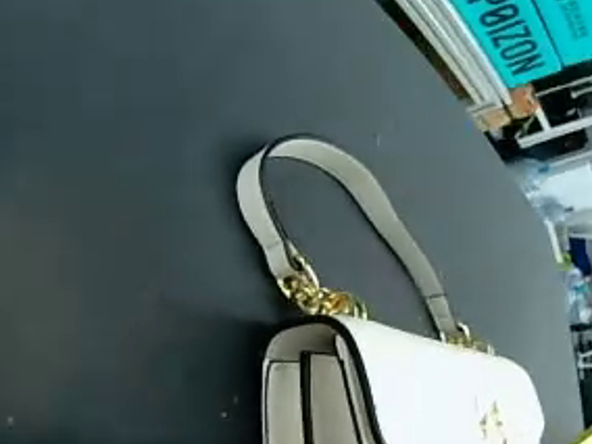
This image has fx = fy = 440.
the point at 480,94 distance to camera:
0.973 metres
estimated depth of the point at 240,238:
0.189 metres
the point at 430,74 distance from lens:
0.465 metres
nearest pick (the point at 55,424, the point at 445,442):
the point at 55,424
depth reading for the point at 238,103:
0.216 metres
